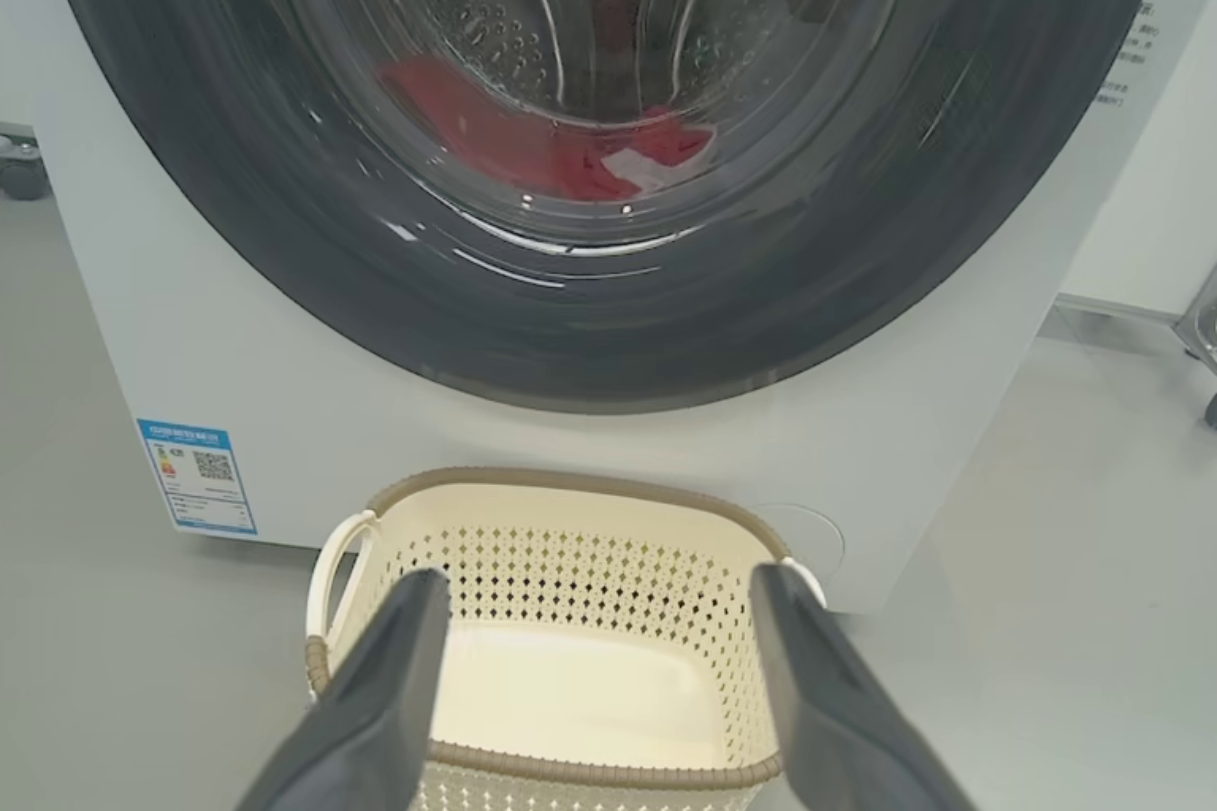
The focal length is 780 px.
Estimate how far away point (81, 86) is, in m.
0.39
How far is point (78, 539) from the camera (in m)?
0.62
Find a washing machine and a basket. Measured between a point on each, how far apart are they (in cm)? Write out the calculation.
Washing machine: at (590, 186), depth: about 43.2 cm
Basket: at (604, 732), depth: about 54.7 cm
Gap across the image: about 33.9 cm
Depth gap = 54.7 - 43.2 = 11.5 cm
Total distance = sqrt(gap across the image^2 + depth gap^2) = sqrt(33.9^2 + 11.5^2) = 35.8 cm
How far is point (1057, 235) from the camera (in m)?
0.41
